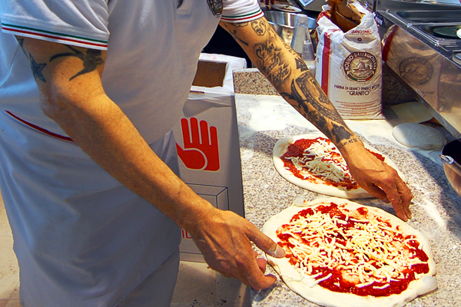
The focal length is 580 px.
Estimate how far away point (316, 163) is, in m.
1.34
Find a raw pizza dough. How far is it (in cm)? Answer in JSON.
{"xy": [320, 183], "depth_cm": 127.9}
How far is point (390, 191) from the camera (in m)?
1.18
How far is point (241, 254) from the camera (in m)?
1.02
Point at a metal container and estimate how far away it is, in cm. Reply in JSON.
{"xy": [285, 23], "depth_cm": 209.3}
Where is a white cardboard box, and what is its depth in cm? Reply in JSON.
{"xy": [211, 141], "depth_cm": 167.6}
